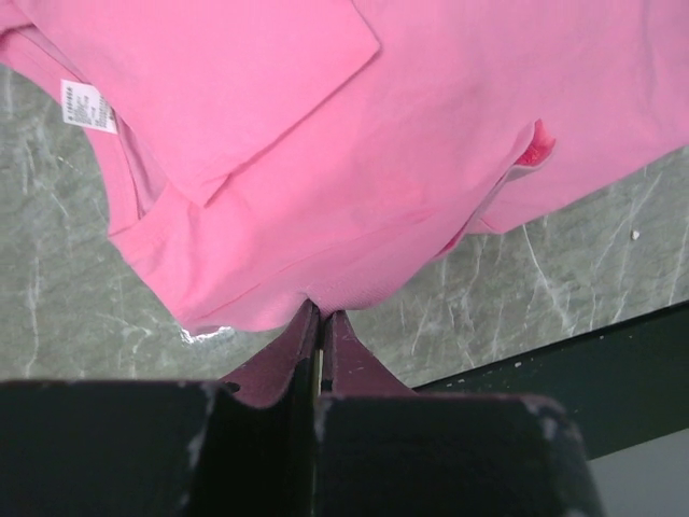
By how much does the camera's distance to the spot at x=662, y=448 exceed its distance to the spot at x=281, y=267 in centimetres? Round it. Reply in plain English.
Depth difference is 6 centimeters.

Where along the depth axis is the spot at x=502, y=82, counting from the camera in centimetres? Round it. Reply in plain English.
Approximately 33 centimeters.

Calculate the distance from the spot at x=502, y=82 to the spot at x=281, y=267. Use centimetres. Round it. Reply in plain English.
Best guess: 23 centimeters.

